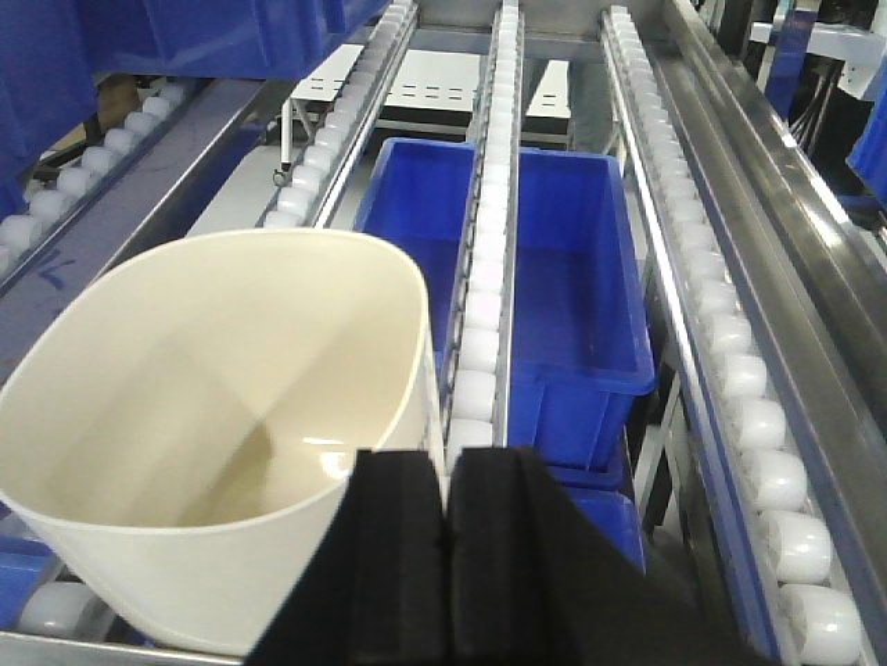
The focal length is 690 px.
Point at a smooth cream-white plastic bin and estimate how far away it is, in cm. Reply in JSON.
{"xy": [186, 419], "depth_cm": 31.1}
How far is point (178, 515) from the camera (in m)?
0.301
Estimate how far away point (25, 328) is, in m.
0.351
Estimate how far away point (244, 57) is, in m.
0.551
